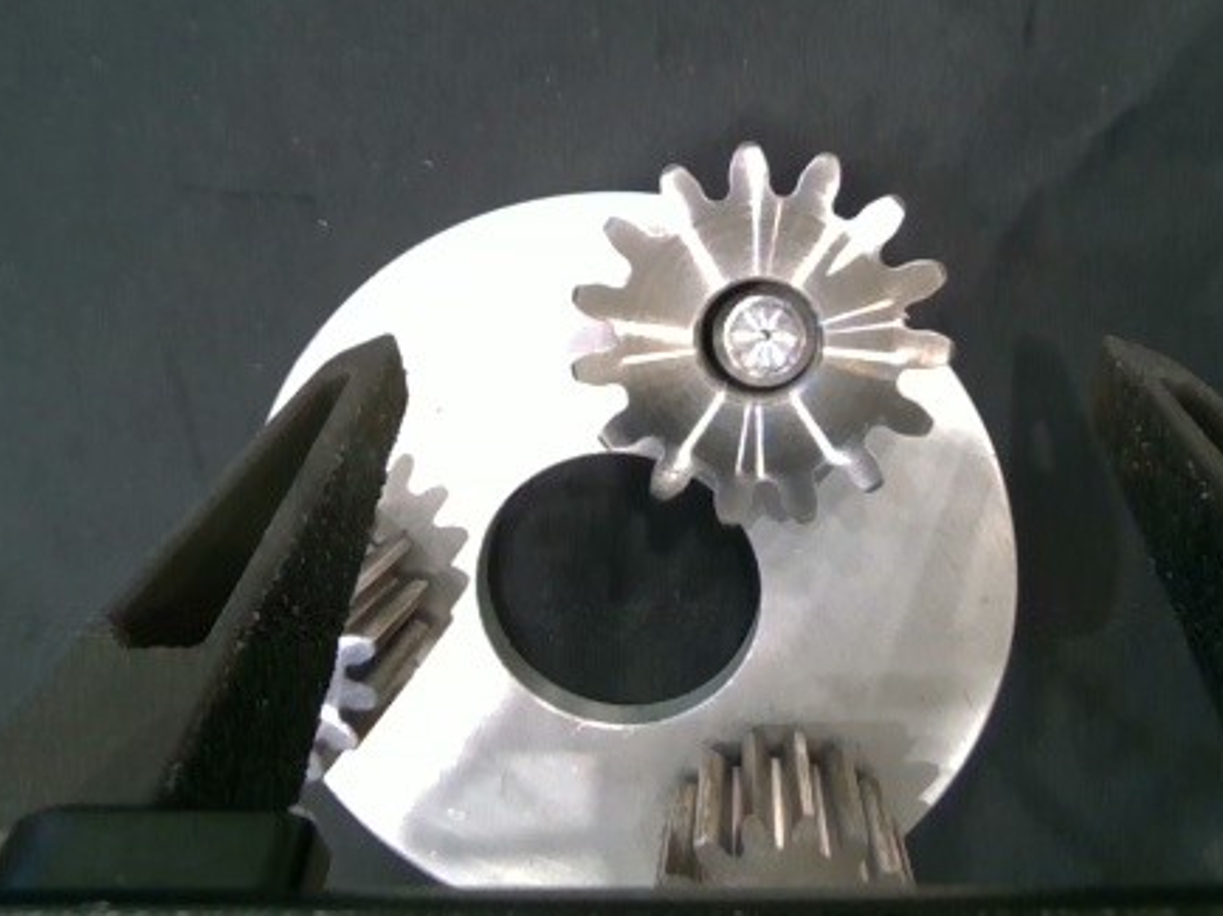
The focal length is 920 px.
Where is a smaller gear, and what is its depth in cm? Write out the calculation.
Position in the image: (779, 815)
Edge pixels: (672, 808), (886, 808)
Span in pixels = 886 - 672 = 214 px
Actual span: about 3.6 cm
Depth = focal length * actual span / span in pixels = 920 * 3.6 / 214 = 15.5 cm
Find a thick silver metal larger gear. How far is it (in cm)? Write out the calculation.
Position in the image: (759, 356)
Edge pixels: (651, 441), (900, 204)
Span in pixels = sqrt((900 - 651)^2 + (441 - 204)^2) = 344 px
Actual span: about 4.3 cm
Depth = focal length * actual span / span in pixels = 920 * 4.3 / 344 = 11.5 cm
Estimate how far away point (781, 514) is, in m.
0.121
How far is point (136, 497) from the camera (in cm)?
17.2
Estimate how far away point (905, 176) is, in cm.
15.0
